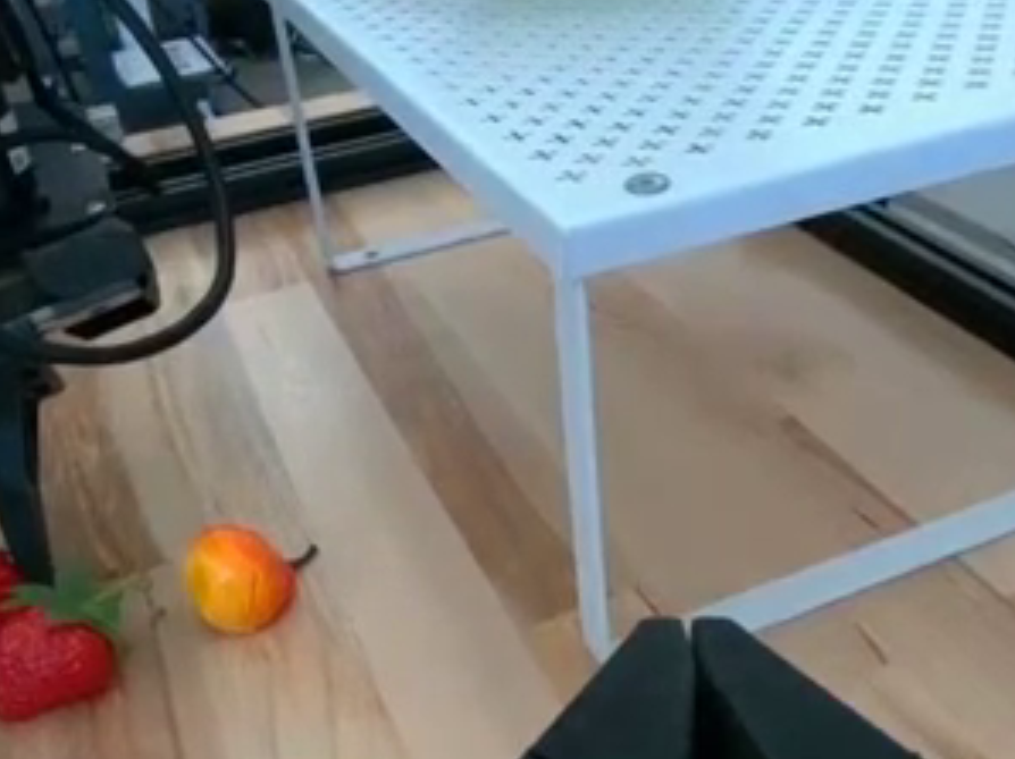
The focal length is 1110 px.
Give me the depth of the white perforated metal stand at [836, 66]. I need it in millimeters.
302mm.
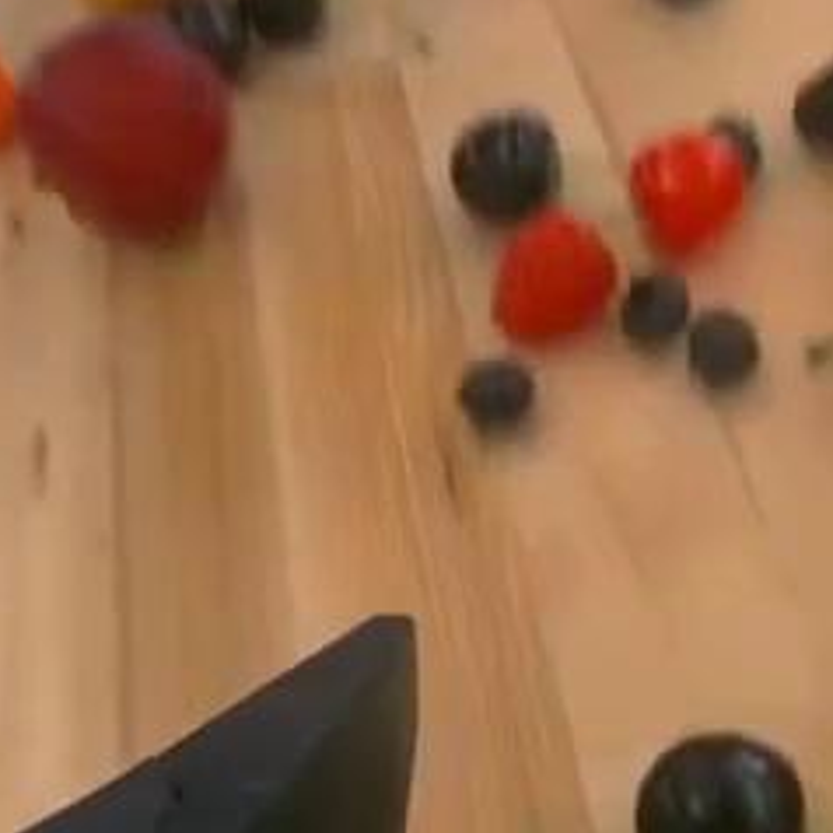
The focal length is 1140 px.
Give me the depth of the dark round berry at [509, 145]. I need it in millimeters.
245mm.
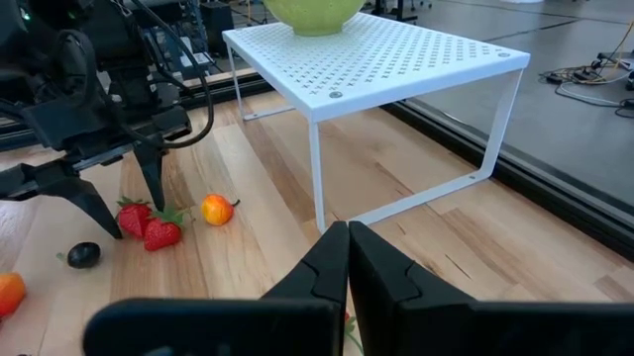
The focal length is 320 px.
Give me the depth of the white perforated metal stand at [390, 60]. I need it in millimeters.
301mm.
